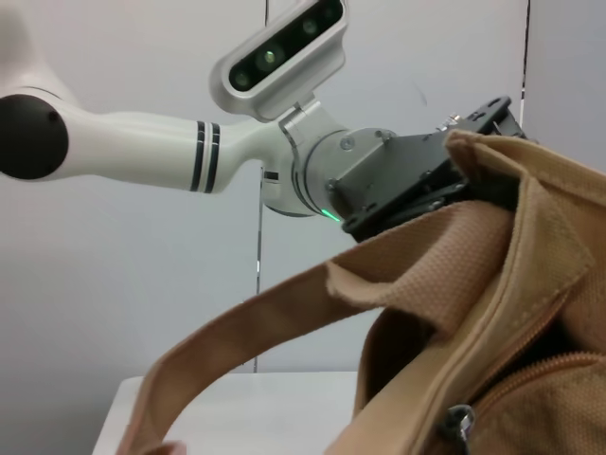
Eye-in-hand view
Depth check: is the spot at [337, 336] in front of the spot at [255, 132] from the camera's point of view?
No.
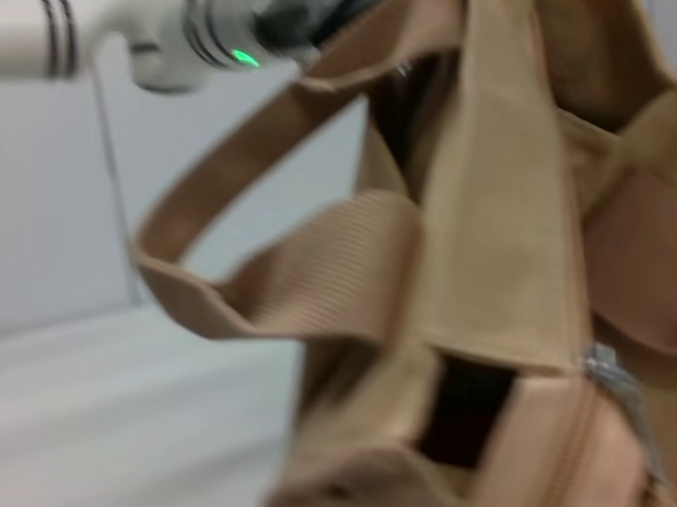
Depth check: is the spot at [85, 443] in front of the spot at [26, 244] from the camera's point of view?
Yes.
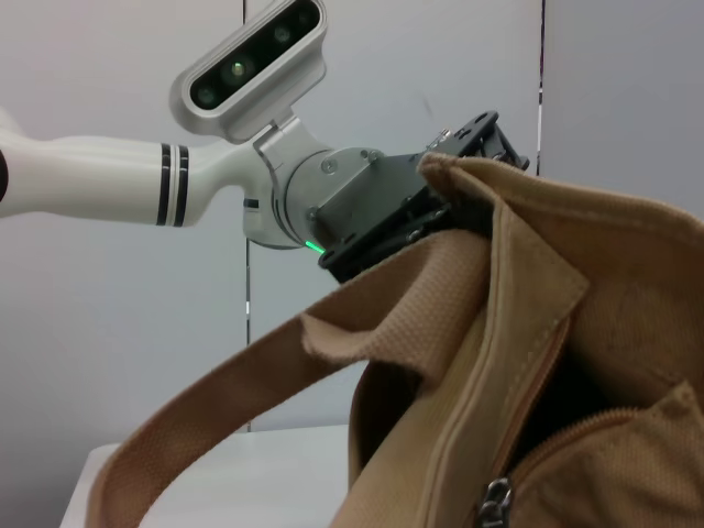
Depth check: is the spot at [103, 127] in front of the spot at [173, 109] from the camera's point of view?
No.
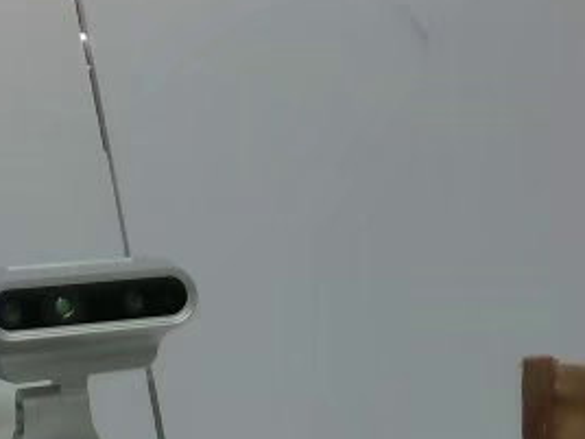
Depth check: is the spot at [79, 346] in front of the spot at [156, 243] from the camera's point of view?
Yes.
